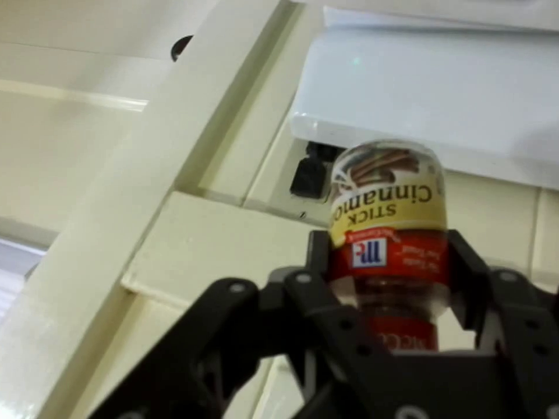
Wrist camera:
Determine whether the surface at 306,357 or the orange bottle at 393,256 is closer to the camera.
the surface at 306,357
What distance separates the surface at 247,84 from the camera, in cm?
49.2 cm
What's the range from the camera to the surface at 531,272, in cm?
32.4 cm
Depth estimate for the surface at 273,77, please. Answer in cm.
49.3 cm
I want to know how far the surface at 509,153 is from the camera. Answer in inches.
12.4 in
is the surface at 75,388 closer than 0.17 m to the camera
no
